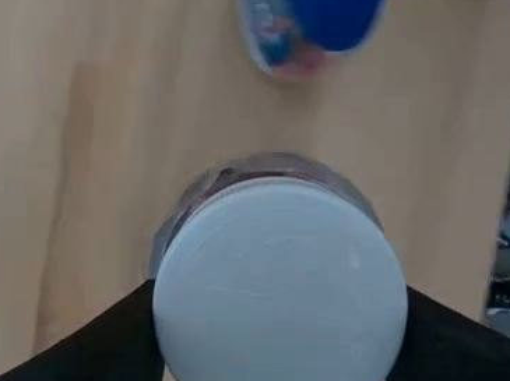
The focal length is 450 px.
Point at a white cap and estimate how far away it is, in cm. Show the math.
Position in the image: (186, 320)
Edge pixels: (156, 335), (393, 254)
Size in pixels = √((393 - 156)² + (335 - 254)²) = 250 px
Actual size ≈ 4.7 cm
Depth = focal length · actual size / size in pixels = 450 · 4.7 / 250 = 8.5 cm
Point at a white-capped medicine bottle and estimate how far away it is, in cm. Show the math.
Position in the image: (280, 310)
Edge pixels: (156, 335), (394, 254)
Size in pixels = √((394 - 156)² + (335 - 254)²) = 251 px
Actual size ≈ 4.8 cm
Depth = focal length · actual size / size in pixels = 450 · 4.8 / 251 = 8.6 cm
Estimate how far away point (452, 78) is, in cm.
25.3
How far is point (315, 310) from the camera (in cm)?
8.5
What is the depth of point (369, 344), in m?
0.087
